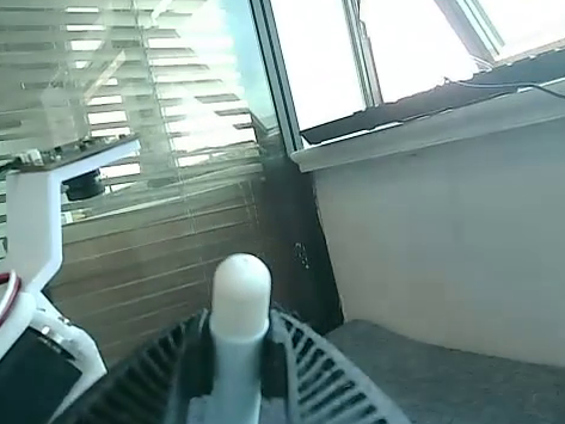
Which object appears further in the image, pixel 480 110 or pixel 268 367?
pixel 480 110

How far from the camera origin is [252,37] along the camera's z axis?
0.790 meters

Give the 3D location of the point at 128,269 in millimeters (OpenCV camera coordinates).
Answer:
(-196, 73, 680)

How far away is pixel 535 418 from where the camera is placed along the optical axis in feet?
1.536

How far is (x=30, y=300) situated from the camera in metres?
0.163

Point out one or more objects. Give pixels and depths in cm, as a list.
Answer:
- white cylindrical pen (239, 283): 11.9 cm

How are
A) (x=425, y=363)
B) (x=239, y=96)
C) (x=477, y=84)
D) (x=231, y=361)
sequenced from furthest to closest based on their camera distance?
(x=239, y=96) > (x=425, y=363) > (x=477, y=84) > (x=231, y=361)

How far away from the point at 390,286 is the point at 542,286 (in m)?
0.215

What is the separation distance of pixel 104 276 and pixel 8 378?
531 mm

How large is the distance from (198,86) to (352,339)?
1.354ft

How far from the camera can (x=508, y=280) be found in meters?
0.564

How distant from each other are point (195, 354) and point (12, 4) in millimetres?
686

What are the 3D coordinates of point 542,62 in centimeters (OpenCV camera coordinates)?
(21.1, -12.1, 44.7)

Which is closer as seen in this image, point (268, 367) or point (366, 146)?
point (268, 367)

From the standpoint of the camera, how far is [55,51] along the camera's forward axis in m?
0.673

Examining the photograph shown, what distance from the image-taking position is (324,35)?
0.815m

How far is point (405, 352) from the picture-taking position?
2.182 feet

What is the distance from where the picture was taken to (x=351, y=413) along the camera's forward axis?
0.092 metres
